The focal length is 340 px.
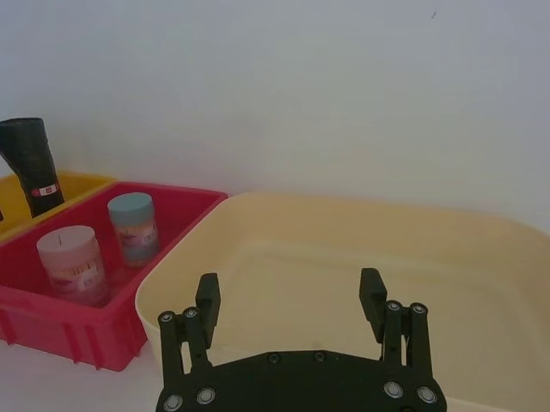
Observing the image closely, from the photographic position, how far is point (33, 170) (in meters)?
0.43

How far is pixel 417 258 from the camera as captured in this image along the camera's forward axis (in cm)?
39.2

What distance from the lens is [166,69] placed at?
41.9 centimetres

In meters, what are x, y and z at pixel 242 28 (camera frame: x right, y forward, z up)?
(-0.037, 0.370, 0.196)

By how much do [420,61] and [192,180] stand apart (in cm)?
32.0

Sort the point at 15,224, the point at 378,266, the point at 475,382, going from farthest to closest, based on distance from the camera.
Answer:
the point at 15,224 → the point at 378,266 → the point at 475,382

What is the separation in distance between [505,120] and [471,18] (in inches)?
4.06

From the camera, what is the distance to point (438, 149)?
0.36 meters

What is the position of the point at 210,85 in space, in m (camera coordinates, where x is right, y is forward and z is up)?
(-0.080, 0.411, 0.148)

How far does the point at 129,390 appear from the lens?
0.27 metres

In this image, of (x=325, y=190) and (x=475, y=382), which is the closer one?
(x=475, y=382)

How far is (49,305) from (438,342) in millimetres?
325

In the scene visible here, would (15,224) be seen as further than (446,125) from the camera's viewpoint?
Yes

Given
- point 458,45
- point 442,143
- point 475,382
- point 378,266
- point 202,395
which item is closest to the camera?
point 202,395

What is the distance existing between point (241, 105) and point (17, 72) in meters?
0.35

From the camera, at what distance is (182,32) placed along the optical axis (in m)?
0.39

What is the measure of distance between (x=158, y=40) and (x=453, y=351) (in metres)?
0.46

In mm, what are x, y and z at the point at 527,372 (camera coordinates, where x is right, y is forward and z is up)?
(206, 276, -137)

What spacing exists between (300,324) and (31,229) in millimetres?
305

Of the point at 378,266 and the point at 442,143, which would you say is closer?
the point at 442,143

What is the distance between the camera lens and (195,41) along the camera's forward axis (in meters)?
0.39

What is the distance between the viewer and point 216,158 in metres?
0.46

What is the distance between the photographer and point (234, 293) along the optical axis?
37.2 cm
